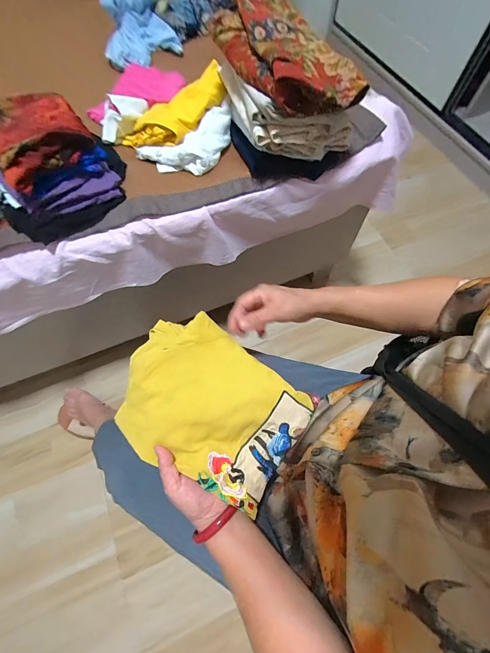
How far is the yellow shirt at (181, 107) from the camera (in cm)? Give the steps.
Edges: (120, 143), (218, 69)
Physical span: about 26.7 cm
Apparent span = sqrt((218 - 120)^2 + (143 - 69)^2) = 123 px
Focal length: about 290 px
Distance = focal length * physical span / apparent span = 290 * 26.7 / 123 = 63.0 cm
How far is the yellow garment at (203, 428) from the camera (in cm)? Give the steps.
Edges: (130, 358), (291, 447)
Physical span: about 24.8 cm
Apparent span = sqrt((291 - 130)^2 + (447 - 358)^2) = 184 px
Distance = focal length * physical span / apparent span = 290 * 24.8 / 184 = 39.1 cm
